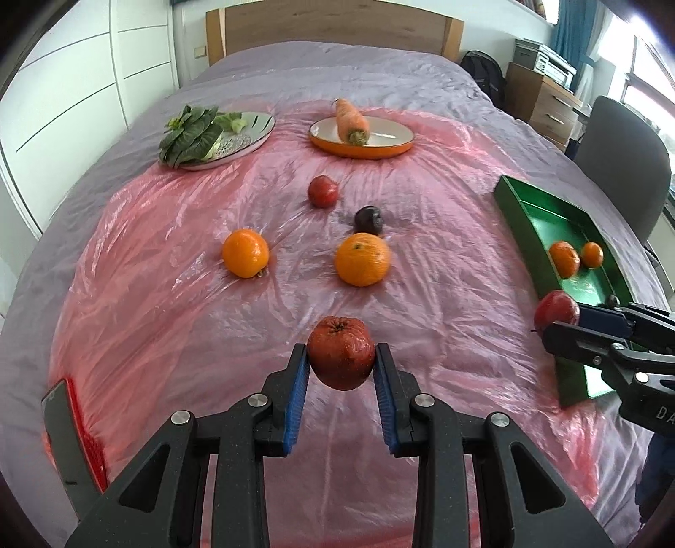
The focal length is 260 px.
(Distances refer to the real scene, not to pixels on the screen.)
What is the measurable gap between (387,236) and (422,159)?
0.186m

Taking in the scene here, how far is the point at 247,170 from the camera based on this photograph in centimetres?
29.1

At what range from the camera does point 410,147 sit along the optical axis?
14.06 inches

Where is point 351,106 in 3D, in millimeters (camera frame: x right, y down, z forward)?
(24, -324, 388)

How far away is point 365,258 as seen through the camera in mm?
199

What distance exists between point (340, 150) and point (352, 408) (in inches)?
12.82

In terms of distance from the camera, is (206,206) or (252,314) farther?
(206,206)

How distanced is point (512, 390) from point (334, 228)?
21.3 centimetres

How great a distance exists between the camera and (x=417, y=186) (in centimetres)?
28.5

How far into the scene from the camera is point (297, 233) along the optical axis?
23.9 cm

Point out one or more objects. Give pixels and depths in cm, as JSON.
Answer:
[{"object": "crinkled pink plastic sheet", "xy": [169, 252], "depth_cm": 20.8}, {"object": "orange-rimmed white dish", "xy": [392, 136], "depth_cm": 37.6}, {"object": "glossy red apple-like fruit", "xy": [556, 310], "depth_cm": 11.0}, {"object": "dark purple plum", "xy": [368, 218], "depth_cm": 23.7}, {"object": "small red fruit", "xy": [323, 191], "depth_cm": 25.2}, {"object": "carrot", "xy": [351, 119], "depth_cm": 32.9}]

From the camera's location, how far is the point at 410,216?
255 millimetres

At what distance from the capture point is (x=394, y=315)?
193 mm

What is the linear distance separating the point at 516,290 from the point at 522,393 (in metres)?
0.102

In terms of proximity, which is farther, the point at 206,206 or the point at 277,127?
the point at 277,127

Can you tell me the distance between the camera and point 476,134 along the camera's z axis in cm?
38.5

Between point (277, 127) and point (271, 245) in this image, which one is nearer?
point (271, 245)

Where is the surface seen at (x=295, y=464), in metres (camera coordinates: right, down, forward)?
(-0.026, 0.109, 0.128)
